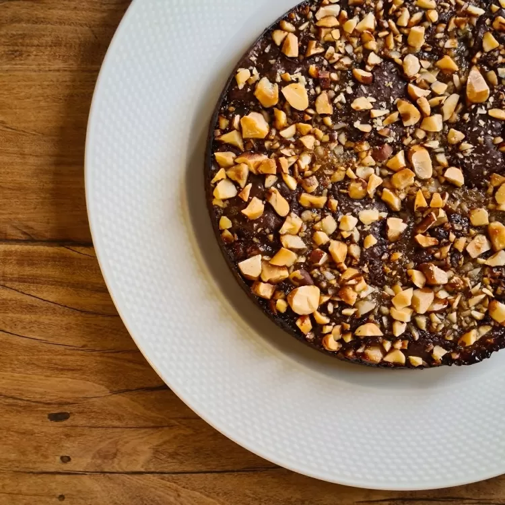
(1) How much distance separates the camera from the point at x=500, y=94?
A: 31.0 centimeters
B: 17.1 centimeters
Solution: A
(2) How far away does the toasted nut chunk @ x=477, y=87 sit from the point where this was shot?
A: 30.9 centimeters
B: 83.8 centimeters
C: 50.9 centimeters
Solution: A
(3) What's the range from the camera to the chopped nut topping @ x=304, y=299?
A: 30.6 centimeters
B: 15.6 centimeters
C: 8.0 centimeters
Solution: A
